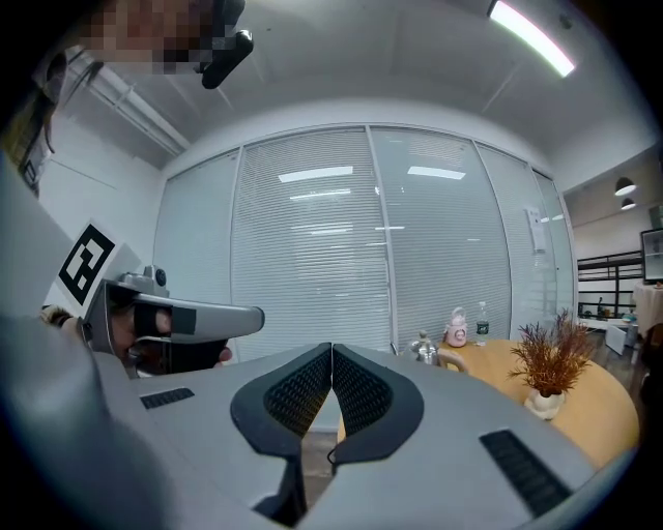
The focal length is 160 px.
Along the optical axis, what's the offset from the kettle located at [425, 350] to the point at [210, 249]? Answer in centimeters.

Around 62.9 cm.

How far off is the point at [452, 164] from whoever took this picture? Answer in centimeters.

Around 96.5 cm.

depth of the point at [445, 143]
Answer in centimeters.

Around 98.7 cm.

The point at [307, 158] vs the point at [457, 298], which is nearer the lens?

The point at [457, 298].

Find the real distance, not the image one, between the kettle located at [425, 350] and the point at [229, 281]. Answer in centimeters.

Around 115.5 cm.

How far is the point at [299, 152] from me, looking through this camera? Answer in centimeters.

Around 104.4 cm.

